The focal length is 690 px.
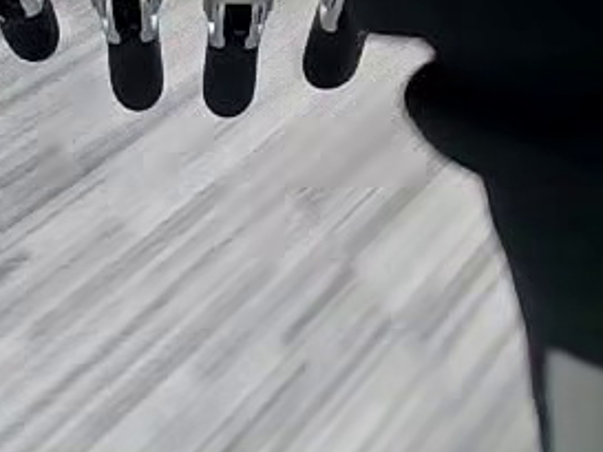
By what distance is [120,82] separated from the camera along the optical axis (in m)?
0.182

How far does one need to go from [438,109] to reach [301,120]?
0.680m

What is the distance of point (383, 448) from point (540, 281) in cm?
64.9

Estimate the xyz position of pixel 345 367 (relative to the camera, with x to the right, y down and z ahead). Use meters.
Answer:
(0.040, 0.137, 0.696)

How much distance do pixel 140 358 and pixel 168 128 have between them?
22.5 centimetres

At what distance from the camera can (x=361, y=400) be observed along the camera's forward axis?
694mm

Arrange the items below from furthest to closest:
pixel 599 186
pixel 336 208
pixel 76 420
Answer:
pixel 336 208
pixel 76 420
pixel 599 186

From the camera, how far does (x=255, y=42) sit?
0.170 m

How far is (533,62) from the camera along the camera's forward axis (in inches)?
2.43

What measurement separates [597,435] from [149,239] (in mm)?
574

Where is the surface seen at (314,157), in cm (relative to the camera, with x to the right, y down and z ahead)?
(1.2, -7.4, 74.2)

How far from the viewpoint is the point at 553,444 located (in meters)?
0.094

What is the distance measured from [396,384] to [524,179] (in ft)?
2.200

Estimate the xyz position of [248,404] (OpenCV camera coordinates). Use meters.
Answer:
(-0.050, 0.163, 0.639)

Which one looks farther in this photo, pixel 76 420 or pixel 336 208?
pixel 336 208

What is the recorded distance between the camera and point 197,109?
69.0 centimetres

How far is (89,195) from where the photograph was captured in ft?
2.017

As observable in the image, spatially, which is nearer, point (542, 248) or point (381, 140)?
point (542, 248)

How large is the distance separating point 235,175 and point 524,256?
0.623 meters

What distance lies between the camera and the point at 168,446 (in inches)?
23.47

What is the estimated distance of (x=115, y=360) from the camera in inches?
23.28

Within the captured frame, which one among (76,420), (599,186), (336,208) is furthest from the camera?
(336,208)
